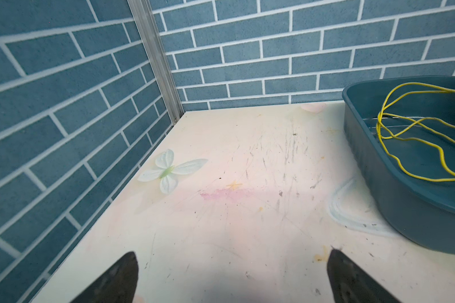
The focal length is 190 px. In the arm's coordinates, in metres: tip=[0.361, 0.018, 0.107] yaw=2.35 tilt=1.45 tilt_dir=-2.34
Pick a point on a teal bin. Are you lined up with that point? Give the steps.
Teal bin: pixel (452, 216)
Where the gripper would land if lowered straight down: below the image
Error right in the image ≈ 0.153 m
Error up in the image ≈ 0.036 m
Image right, in the arm's axes = (cos(yaw), sin(yaw)) = (cos(2.35), sin(2.35)) = (-0.703, 0.711)
Image up, in the arm's axes = (-sin(yaw), cos(yaw)) = (-0.711, -0.703)
Move = error right · image right + error up · image up = 0.153 · (-0.703, 0.711) + 0.036 · (-0.711, -0.703) = (-0.133, 0.083) m
New position = tip + move = (0.361, 0.018) + (-0.133, 0.083) = (0.228, 0.101) m
Distance to move = √((-0.133)² + 0.083²) = 0.157 m
Lined up (within 0.02 m)? 0.157 ≥ 0.02, so no
